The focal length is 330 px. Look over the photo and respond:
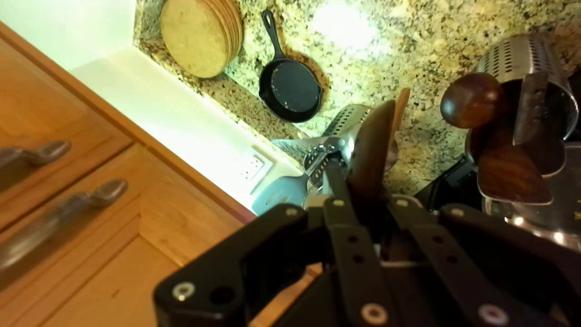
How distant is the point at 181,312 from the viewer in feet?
0.250

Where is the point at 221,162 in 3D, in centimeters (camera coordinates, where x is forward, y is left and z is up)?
(70.7, 15.1, 0.3)

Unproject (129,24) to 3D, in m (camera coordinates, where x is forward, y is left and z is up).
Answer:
(0.769, 0.378, 0.323)

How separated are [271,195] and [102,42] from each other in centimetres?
51.1

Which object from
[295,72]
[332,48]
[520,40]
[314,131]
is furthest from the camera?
[314,131]

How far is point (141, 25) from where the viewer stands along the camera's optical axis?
76.3 cm

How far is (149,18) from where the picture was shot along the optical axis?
0.763 meters

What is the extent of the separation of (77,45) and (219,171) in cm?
39.9

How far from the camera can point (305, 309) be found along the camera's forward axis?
0.081 m

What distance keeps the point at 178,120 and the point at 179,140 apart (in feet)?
0.189

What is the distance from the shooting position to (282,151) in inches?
30.68

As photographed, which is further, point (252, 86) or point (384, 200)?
point (252, 86)

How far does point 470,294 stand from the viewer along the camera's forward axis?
75 mm

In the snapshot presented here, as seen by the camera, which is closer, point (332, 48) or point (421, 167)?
point (332, 48)

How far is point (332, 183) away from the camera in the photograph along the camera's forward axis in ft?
0.478

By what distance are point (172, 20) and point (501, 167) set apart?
69.0 cm

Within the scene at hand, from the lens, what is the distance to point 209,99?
788mm

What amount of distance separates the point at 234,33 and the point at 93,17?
292 millimetres

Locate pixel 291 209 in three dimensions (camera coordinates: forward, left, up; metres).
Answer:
(0.121, 0.001, -0.016)

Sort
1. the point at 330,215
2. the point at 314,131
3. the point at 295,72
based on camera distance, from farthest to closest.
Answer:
the point at 314,131 > the point at 295,72 > the point at 330,215

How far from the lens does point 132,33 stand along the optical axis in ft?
2.591

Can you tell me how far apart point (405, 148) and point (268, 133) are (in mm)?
316
